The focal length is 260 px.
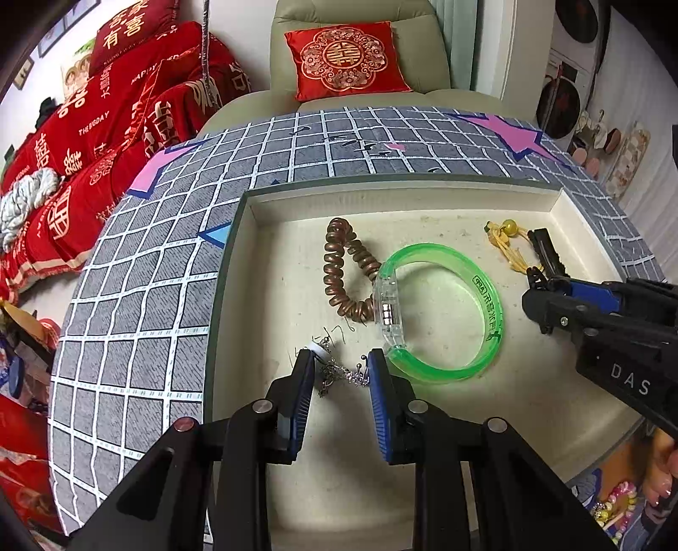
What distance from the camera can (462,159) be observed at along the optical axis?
248 mm

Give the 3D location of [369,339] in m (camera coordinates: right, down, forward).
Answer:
(0.014, 0.026, 0.137)

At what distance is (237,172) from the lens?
0.25 meters

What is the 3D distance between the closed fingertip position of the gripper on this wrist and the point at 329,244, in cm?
6.0

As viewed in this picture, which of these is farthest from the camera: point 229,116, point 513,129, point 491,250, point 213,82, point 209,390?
point 213,82

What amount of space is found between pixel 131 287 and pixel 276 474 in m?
0.19

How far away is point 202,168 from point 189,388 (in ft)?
0.86

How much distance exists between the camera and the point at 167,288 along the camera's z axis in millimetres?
167

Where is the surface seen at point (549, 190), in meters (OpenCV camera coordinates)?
(0.194, -0.093, 0.174)

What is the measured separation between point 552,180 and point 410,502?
14.66 inches

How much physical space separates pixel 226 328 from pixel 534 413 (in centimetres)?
17.3

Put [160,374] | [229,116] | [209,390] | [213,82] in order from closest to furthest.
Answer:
1. [209,390]
2. [160,374]
3. [229,116]
4. [213,82]

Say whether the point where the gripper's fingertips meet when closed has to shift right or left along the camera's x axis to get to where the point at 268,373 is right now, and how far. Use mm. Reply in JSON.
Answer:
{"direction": "left", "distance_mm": 38}

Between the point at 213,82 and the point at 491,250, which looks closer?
the point at 491,250

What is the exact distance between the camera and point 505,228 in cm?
17.0

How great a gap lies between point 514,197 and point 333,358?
0.658ft

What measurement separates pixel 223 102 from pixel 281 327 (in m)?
1.16

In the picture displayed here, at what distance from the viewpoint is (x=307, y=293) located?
0.15 m

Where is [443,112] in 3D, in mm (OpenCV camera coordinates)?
(170, -299, 342)

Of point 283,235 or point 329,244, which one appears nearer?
point 329,244

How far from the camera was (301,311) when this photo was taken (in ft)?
0.49

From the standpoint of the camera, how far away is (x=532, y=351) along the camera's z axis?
0.12 meters

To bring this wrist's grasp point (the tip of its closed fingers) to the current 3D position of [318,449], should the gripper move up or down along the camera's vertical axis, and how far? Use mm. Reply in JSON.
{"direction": "down", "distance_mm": 41}

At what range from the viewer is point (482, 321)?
0.14 meters

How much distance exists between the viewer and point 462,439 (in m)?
0.06

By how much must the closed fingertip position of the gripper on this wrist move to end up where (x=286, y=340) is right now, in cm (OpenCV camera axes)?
(-3.0, -0.7, 0.8)

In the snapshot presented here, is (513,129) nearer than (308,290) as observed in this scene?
No
